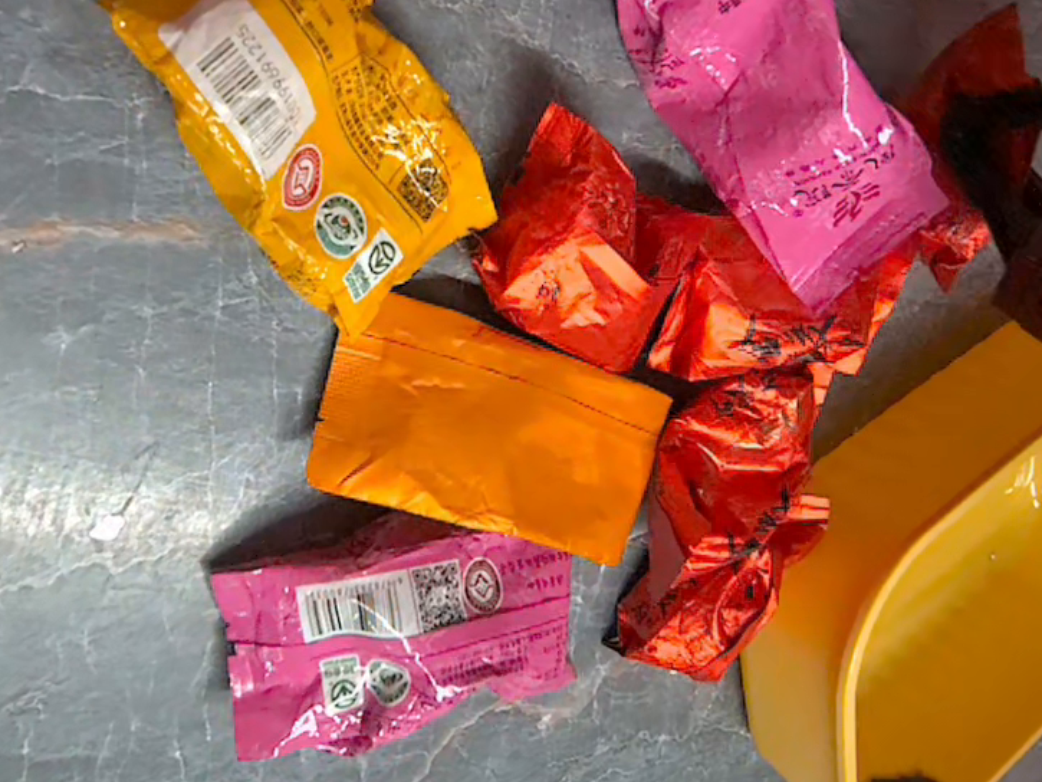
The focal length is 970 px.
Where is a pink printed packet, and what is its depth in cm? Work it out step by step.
Position in the image: (808, 155)
Endpoints: (679, 138), (852, 60)
Span in the image = √((852 - 679)² + (138 - 60)²) = 190 px
Actual span ≈ 5.4 cm
Distance from the camera = focal length · actual span / span in the image = 970 · 5.4 / 190 = 27.6 cm
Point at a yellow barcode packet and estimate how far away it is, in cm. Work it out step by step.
Position in the image: (319, 131)
Endpoints: (201, 166), (399, 43)
Span in the image = √((399 - 201)² + (166 - 43)²) = 233 px
Actual span ≈ 5.6 cm
Distance from the camera = focal length · actual span / span in the image = 970 · 5.6 / 233 = 23.3 cm
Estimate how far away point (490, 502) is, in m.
0.272
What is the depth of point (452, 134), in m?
0.250
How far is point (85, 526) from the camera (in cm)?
25.0
